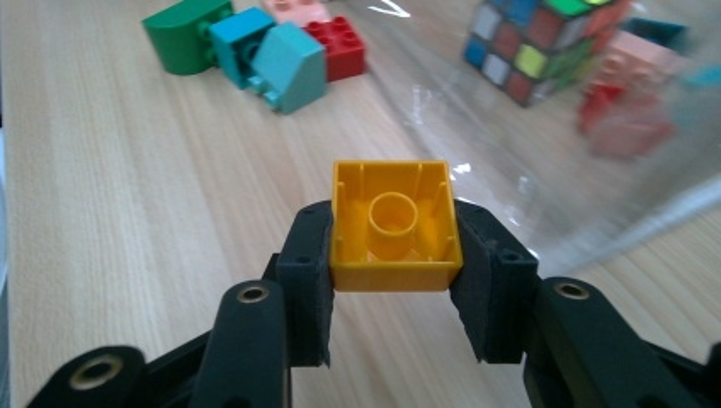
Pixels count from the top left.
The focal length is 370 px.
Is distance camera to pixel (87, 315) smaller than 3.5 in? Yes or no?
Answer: No.
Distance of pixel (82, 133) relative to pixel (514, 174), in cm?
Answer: They're about 23.0 cm apart.
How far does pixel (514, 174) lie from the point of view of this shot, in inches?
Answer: Roughly 7.6 in.
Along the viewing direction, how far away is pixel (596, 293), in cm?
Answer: It's roughly 6.5 cm from the lens.
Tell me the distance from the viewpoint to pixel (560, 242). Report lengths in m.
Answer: That's 0.173 m.
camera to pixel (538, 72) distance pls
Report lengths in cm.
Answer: 19.8 cm from the camera.
